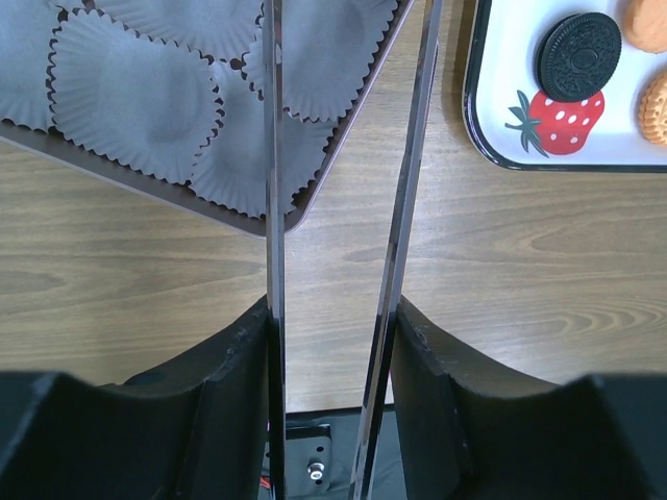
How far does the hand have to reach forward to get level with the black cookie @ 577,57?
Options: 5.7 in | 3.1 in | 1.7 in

5.7 in

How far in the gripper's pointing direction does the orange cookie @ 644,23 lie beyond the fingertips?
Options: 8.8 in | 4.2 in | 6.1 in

6.1 in

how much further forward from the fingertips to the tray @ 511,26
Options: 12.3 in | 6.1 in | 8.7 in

6.1 in

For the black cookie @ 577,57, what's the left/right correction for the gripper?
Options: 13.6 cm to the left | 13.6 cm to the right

13.6 cm to the right

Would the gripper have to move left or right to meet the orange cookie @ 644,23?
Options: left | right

right

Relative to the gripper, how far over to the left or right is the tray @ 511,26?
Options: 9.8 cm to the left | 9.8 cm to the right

9.8 cm to the right

